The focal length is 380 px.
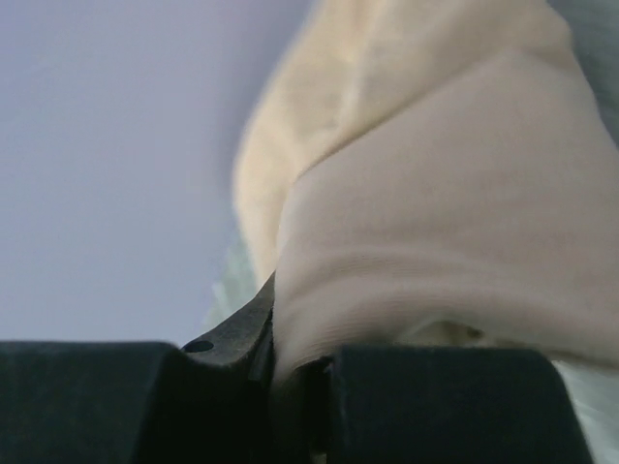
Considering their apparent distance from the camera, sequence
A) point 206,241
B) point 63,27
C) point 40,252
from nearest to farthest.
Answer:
point 63,27, point 40,252, point 206,241

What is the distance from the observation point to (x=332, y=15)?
20.4cm

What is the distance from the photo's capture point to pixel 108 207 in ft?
0.865

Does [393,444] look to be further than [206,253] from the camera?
No

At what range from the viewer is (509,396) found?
0.030m

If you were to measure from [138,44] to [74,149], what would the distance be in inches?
2.89

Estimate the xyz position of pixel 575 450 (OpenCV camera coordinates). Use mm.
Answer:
(21, 17, 29)

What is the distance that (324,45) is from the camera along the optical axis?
21.0 cm

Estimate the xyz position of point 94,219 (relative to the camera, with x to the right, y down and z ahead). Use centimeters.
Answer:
(-14.8, -0.9, 26.4)

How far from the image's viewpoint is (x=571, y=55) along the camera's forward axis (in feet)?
0.439

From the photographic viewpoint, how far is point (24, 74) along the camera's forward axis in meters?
0.193

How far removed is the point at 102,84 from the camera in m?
0.214

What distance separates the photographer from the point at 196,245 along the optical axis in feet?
1.082

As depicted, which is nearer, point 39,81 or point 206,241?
point 39,81

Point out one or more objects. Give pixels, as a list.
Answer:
- tan cloth [437,223]

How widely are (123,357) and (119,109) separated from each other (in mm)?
232

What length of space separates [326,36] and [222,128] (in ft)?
0.334

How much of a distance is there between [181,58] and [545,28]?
189 millimetres
